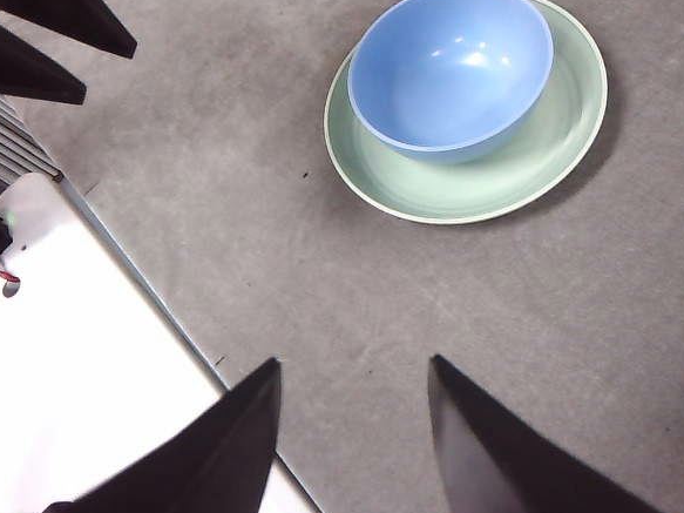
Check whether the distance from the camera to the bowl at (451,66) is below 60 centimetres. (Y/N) Y
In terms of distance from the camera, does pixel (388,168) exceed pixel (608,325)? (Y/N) Y
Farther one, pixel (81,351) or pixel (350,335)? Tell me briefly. I'd go with pixel (81,351).
